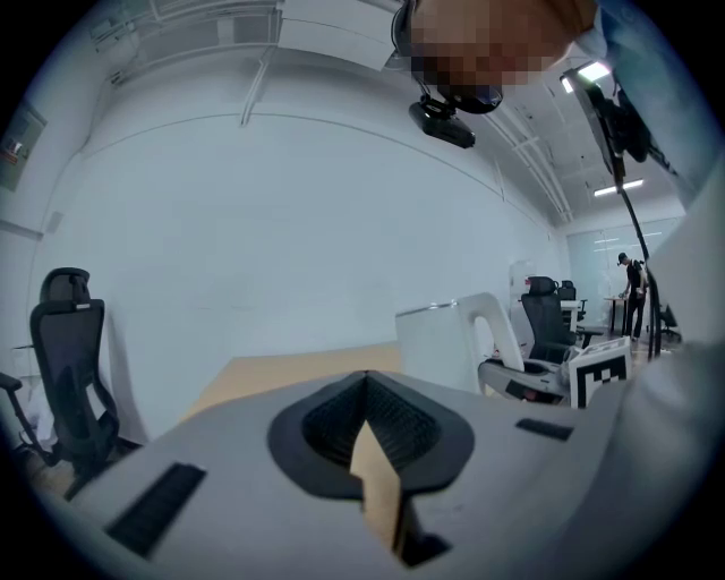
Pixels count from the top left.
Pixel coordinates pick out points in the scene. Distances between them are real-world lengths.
| straight-line distance the point at <286, 350> to the point at <303, 244> | 47.9cm |
| the point at <290, 368> z-depth | 55.9cm |
| the point at <365, 315> depth estimate | 83.7cm |
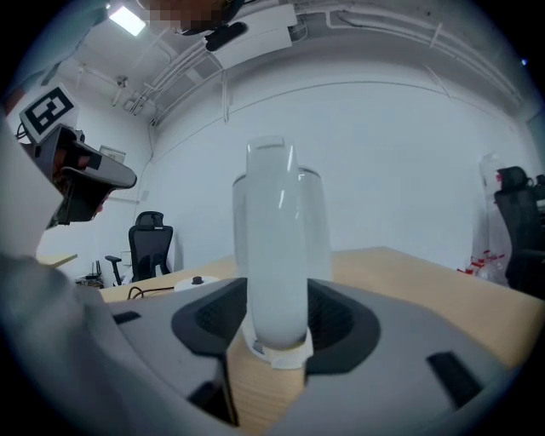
| straight-line distance the point at <220, 211> to the point at <172, 190> | 79.8cm |
| the point at <228, 247> z-depth | 90.2cm |
| the point at <220, 211> depth estimate | 94.3cm |
